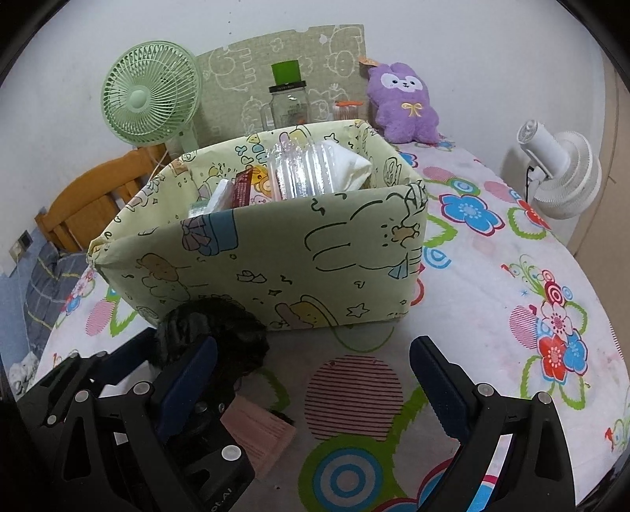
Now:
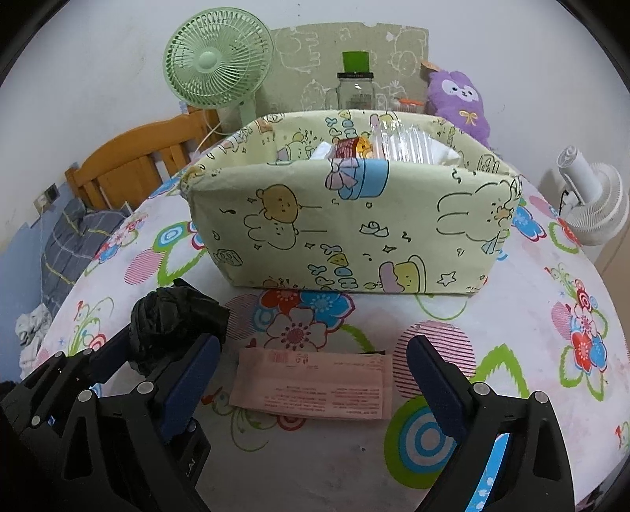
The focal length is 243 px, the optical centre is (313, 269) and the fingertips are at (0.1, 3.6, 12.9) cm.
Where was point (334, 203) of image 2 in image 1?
[200, 260]
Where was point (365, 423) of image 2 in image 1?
[278, 465]
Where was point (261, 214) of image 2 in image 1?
[152, 276]
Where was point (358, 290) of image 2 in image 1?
[267, 329]
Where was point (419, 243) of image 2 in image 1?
[303, 284]
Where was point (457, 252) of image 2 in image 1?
[355, 285]
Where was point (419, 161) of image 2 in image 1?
[316, 181]
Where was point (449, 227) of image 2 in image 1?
[331, 262]
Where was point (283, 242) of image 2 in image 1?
[180, 296]
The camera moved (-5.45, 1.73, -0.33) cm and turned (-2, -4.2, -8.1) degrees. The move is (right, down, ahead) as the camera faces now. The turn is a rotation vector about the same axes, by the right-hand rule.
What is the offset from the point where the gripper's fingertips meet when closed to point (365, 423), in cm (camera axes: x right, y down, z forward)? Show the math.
In image 1: (278, 465)
Lens distortion: too large to triangulate
Depth: about 11.0 cm
Right of the camera: about 2.9 cm
Down from the camera: about 8.3 cm
Offset = (right, down, depth) - fingertips = (2.9, 8.3, 11.0) - (0.1, 3.6, 12.9) = (2.8, 4.7, -1.9) cm
Between the fingers? no
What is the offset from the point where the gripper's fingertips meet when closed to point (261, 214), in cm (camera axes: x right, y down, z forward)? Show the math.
In image 1: (152, 276)
Lens distortion: too large to triangulate
Depth: about 12.4 cm
Right of the camera = (x - centre x) * depth / focal length = (261 - 313) * 12.4 / 243 = -2.7 cm
Down from the camera = (y - centre y) * depth / focal length = (214 - 269) * 12.4 / 243 = -2.8 cm
Offset = (right, down, depth) - fingertips = (-2.7, -2.8, 12.4) - (0.1, 3.6, 12.9) = (-2.8, -6.4, -0.5) cm
Between the fingers? no
